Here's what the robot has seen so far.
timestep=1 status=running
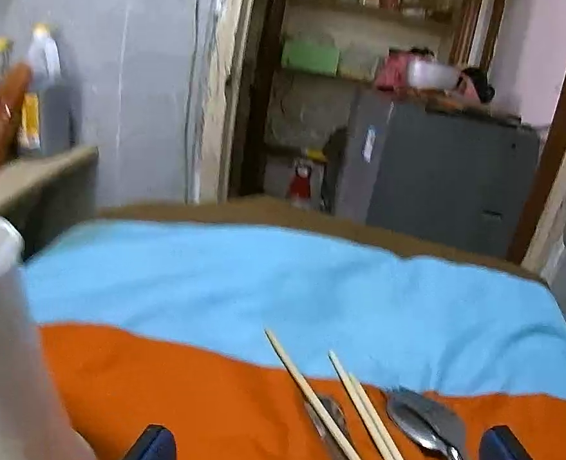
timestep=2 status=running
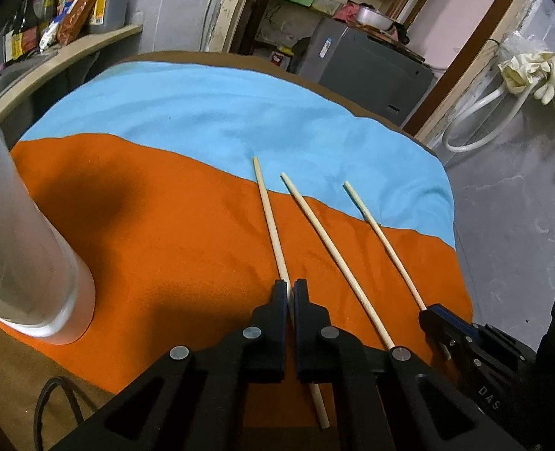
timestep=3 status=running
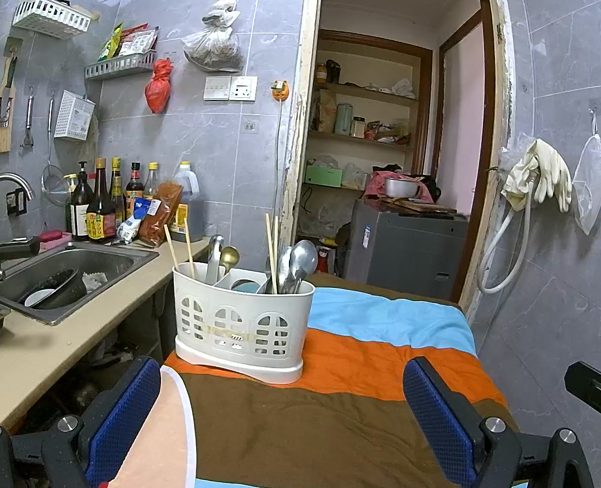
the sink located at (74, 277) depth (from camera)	0.56m
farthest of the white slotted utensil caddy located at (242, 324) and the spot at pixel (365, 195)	the spot at pixel (365, 195)
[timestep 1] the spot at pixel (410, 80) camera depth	1.27m
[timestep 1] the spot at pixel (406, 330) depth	0.28m
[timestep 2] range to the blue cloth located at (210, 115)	0.17m
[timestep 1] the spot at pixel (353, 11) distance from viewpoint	1.73m
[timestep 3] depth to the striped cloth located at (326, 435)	0.28m
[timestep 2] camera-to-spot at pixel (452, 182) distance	0.62m
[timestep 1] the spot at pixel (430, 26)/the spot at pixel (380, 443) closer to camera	the spot at pixel (380, 443)
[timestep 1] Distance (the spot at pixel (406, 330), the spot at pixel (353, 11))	1.88m
